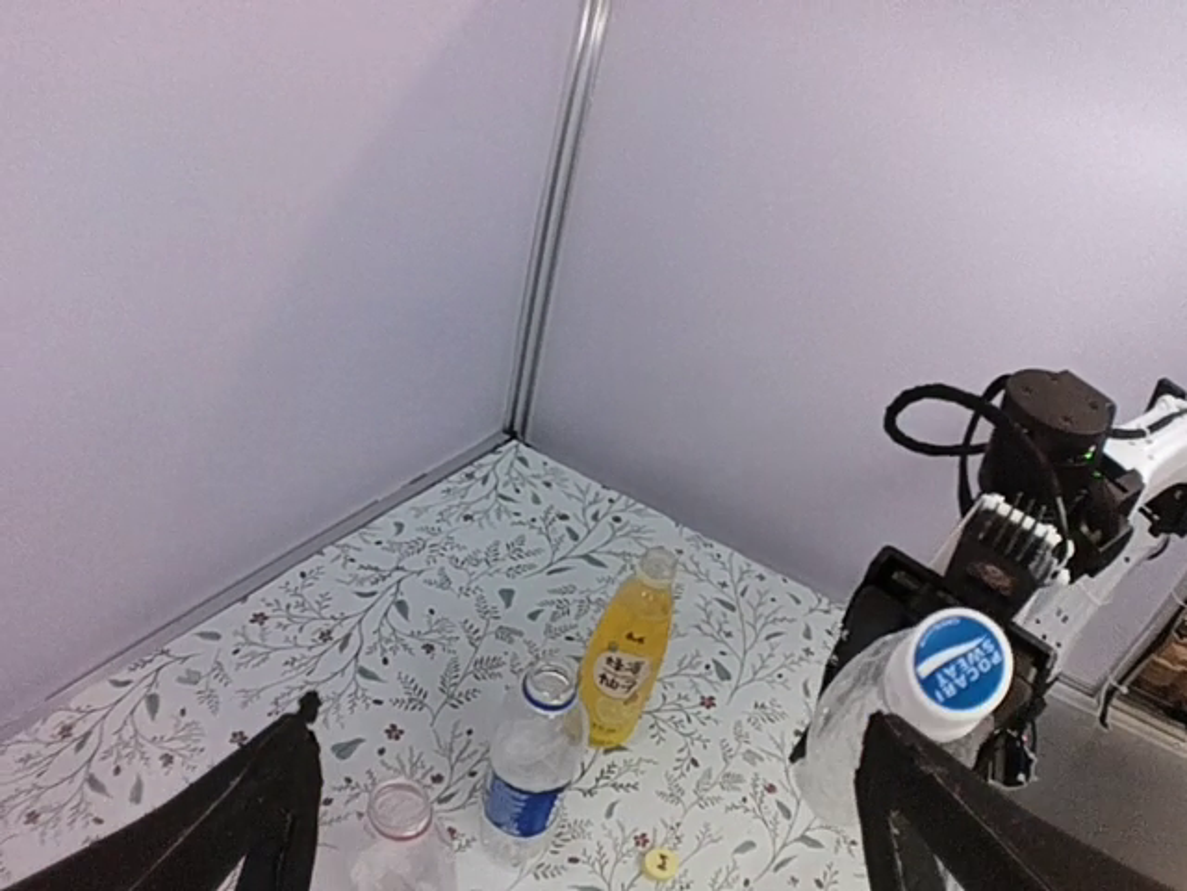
is a 11cm opening between the fingers too small for the yellow-liquid bottle at (627, 645)? -> no
Seen in the photo, is the yellow-liquid bottle at (627, 645) positioned left or right of the cap at (950, 672)? -> left
From the camera's viewpoint, does the yellow-liquid bottle at (627, 645) sit closer or farther than the cap at (950, 672)? -> farther
